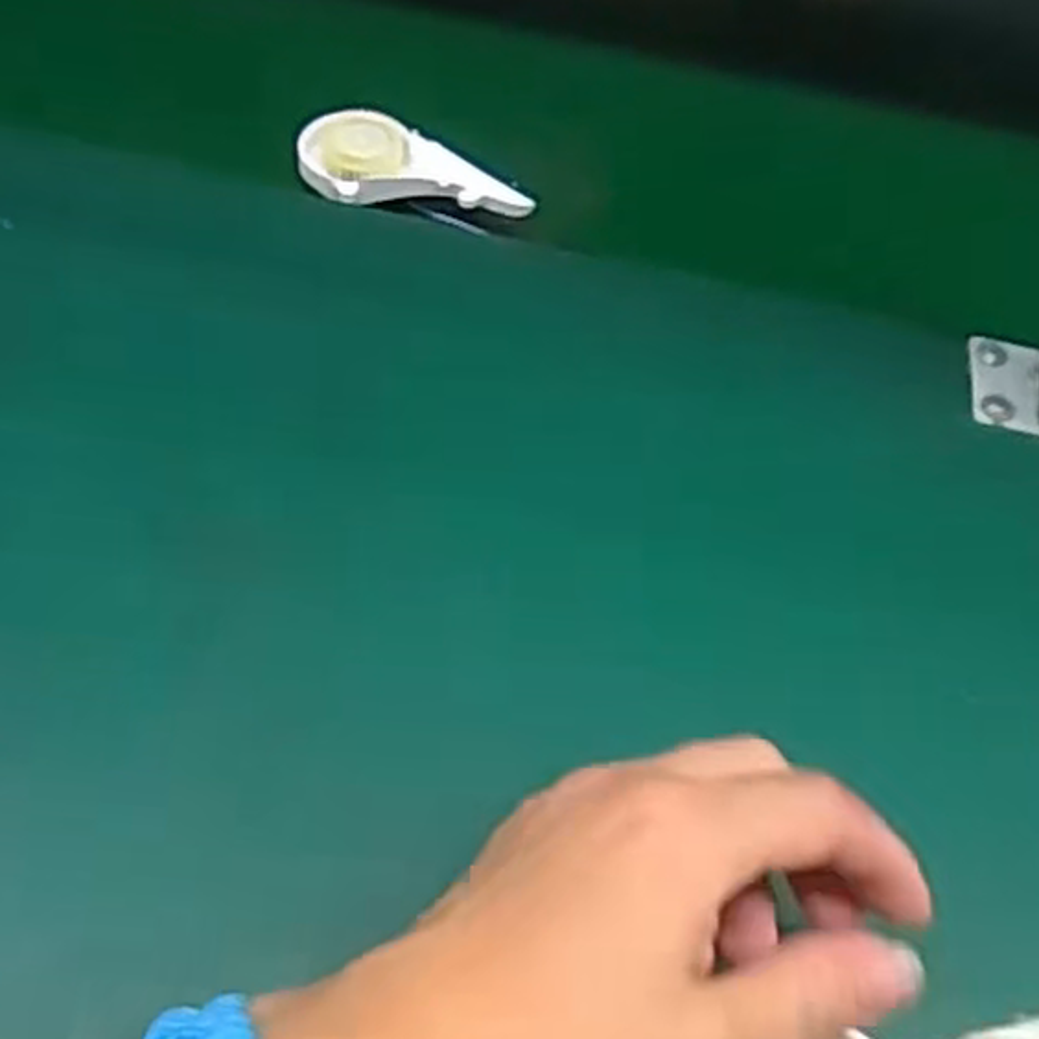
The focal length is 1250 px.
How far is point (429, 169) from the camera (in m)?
0.467
